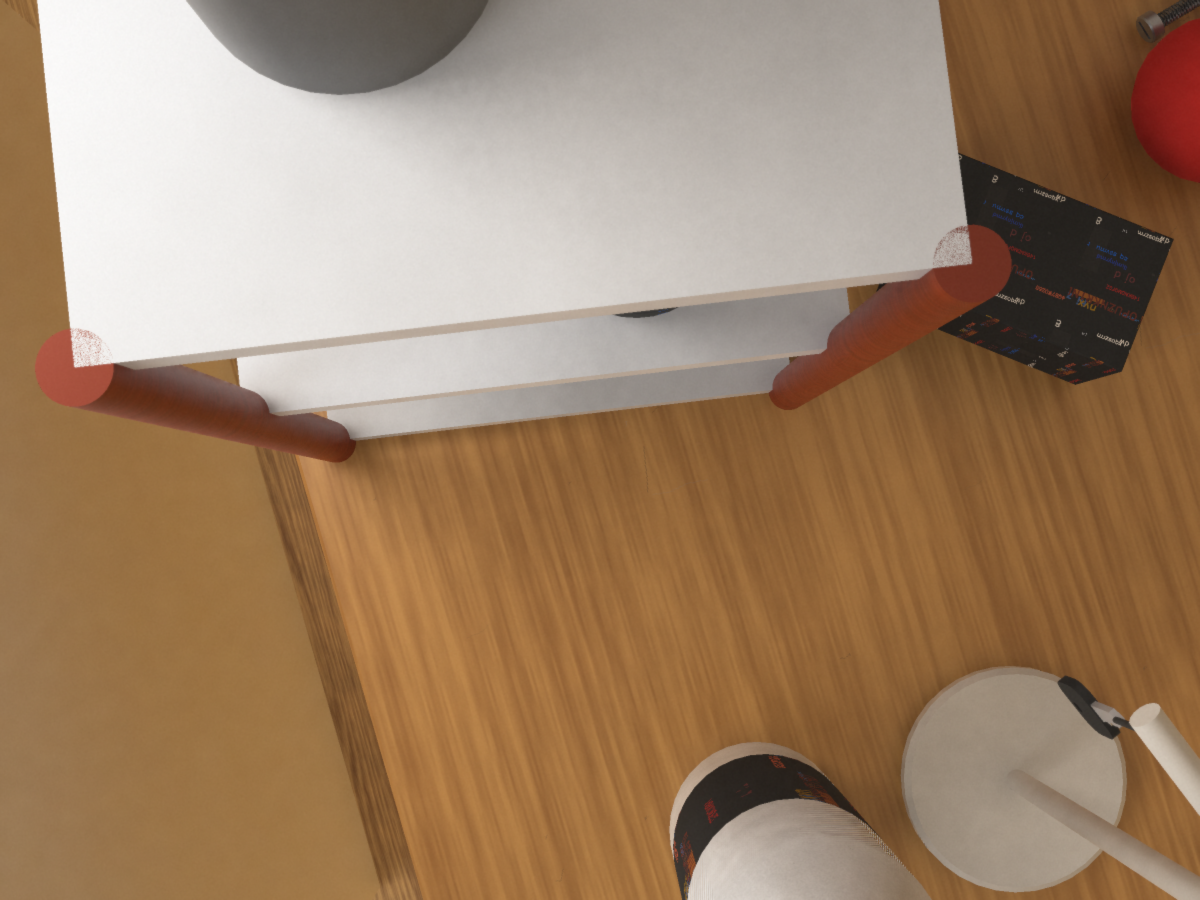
### If you stretched a string from the box at (1059, 277) straight to the key at (1091, 707), how long would it be? No need to be exact.
approx. 305 millimetres

### Estimate the real-world distance between the surface at (105, 205) and the surface at (1090, 561). No need to be exact.
approx. 546 millimetres

### the key at (1091, 707) further from lens than the box at (1059, 277)
Write 1 for yes and 0 for no.
0

### Of the surface at (299, 356) and the surface at (1019, 649), which lies nearer to the camera?
the surface at (299, 356)

### What distance separates the surface at (873, 51) from the surface at (1019, 649)? No need to be exact.
approx. 449 millimetres

### Tell me how far into the scene the surface at (1090, 561) sits, measured from the camera. No need to be exact.
approx. 767 millimetres

### 400 millimetres — is the surface at (57, 739) closer than that to the camera? Write 1 for yes and 0 for no.
0

### Estimate depth: the surface at (154, 43). No need to be exact.
approx. 391 millimetres

